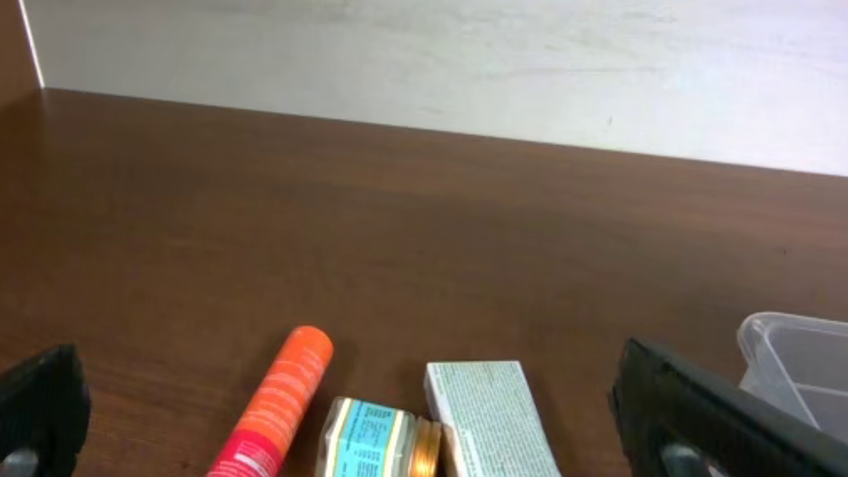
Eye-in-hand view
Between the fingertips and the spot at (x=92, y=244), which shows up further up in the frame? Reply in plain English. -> In the frame, the spot at (x=92, y=244) appears further up.
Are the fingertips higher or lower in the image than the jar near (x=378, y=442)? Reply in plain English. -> In the image, the fingertips appear higher than the jar near (x=378, y=442).
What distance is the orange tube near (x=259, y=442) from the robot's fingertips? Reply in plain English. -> The straight-line distance between the gripper tips and the orange tube near (x=259, y=442) is 177 millimetres.
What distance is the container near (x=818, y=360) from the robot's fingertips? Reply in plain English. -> The straight-line distance between the gripper tips and the container near (x=818, y=360) is 303 millimetres.
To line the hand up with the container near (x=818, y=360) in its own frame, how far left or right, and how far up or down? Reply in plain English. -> To center the container near (x=818, y=360) on the tool axis, the gripper moves 236 millimetres to the right and 133 millimetres down.
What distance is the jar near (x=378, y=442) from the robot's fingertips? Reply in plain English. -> The straight-line distance between the gripper tips and the jar near (x=378, y=442) is 166 millimetres.
